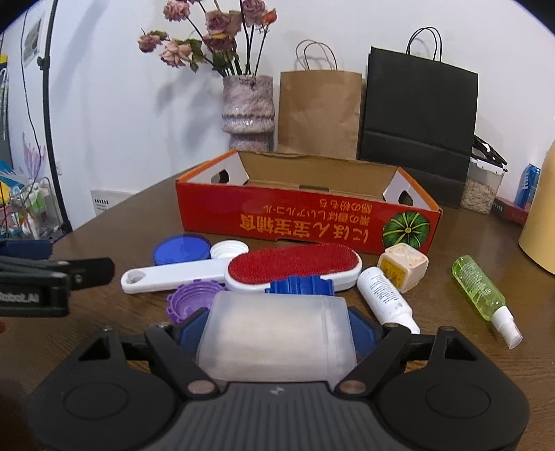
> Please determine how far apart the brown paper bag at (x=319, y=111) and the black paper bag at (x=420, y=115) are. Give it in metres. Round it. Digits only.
0.23
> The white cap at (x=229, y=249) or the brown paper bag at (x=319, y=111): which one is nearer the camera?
white cap
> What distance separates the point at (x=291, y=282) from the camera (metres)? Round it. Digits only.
0.18
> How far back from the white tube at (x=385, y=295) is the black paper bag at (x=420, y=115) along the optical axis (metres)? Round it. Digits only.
0.23
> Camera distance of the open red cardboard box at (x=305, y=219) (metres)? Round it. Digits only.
0.29
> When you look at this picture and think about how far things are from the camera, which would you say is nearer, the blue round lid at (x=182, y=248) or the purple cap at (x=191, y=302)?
purple cap
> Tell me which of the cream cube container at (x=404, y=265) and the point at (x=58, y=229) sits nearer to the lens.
cream cube container at (x=404, y=265)
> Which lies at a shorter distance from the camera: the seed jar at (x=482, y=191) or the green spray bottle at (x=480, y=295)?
green spray bottle
